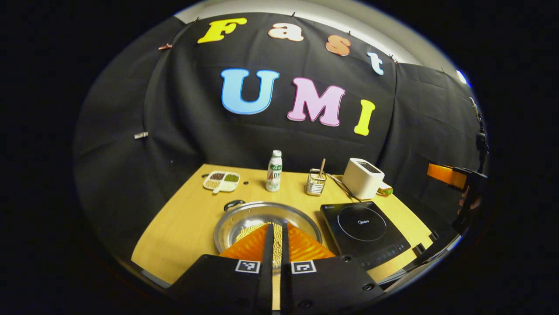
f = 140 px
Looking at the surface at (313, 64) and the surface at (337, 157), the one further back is the surface at (337, 157).
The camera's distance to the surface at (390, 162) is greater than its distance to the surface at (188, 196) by 43.5 centimetres.
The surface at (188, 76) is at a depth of 56.2 centimetres.
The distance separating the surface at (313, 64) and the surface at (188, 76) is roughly 78.4 centimetres.
